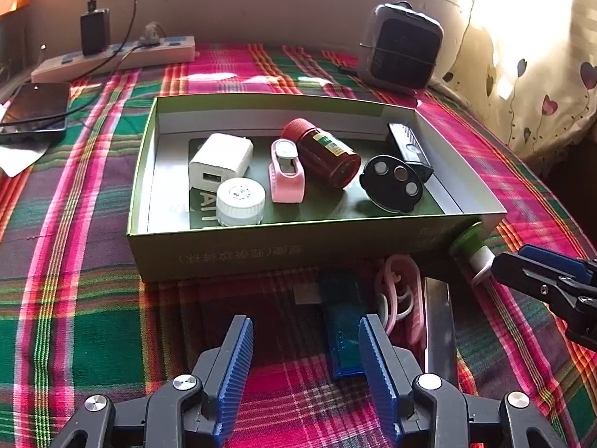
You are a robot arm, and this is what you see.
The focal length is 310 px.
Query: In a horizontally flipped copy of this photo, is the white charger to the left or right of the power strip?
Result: left
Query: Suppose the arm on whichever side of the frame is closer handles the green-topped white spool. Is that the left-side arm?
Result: no
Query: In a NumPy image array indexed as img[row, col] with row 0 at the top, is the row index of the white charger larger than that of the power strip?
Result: yes
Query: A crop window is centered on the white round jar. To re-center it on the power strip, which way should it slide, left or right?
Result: left
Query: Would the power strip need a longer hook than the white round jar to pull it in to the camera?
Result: yes
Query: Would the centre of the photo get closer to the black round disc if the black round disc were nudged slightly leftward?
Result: yes
